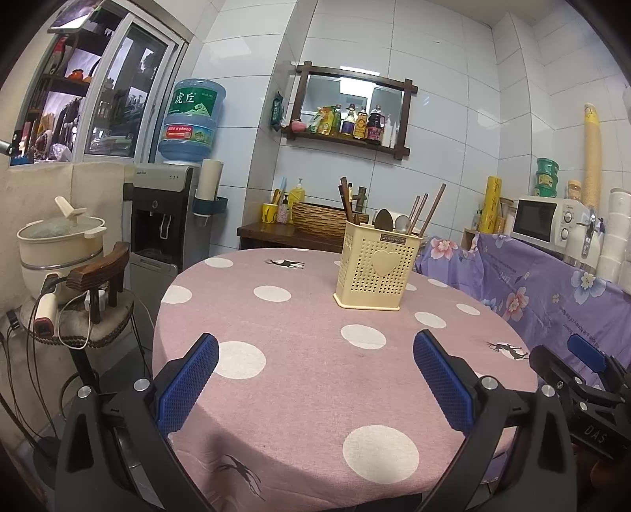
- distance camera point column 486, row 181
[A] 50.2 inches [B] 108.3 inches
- [A]
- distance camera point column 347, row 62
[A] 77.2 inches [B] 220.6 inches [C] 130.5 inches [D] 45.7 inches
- [D]
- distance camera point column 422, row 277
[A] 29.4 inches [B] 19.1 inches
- [A]
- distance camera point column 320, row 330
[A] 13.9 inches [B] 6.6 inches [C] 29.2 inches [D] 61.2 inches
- [A]
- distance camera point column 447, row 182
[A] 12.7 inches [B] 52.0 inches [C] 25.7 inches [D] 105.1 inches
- [B]
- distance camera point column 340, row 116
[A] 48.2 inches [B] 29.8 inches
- [A]
